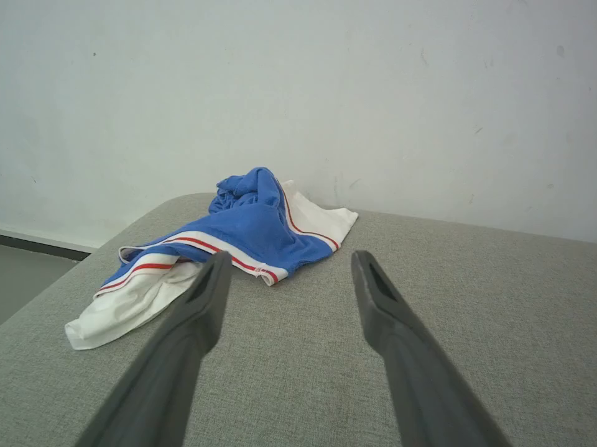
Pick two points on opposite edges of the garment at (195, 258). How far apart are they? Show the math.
Actual size ≈ 34.2 cm
Edge pixels: (65, 326), (309, 201)
Size in pixels = √((309 - 65)² + (326 - 201)²) = 274 px
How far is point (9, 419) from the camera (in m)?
0.210
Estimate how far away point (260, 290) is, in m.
0.311
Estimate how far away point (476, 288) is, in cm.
32.0
